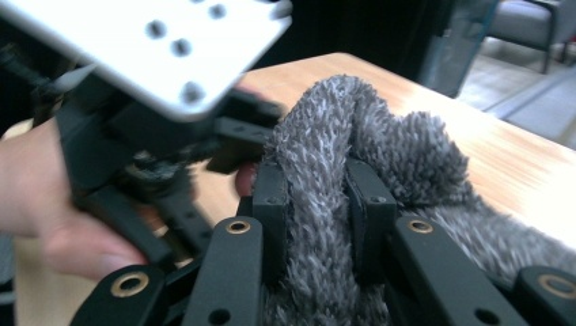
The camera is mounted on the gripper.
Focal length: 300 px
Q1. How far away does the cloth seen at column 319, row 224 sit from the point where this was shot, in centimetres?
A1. ~7.9 cm.

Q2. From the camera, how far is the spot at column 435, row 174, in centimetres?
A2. ~9.4 cm.

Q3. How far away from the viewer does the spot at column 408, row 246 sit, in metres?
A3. ~0.065 m.

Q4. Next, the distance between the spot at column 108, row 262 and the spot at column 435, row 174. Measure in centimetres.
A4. ~11.7 cm.

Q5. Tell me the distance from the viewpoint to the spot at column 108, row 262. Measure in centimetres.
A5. ~10.5 cm.

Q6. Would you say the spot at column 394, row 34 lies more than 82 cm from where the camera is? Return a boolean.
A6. True

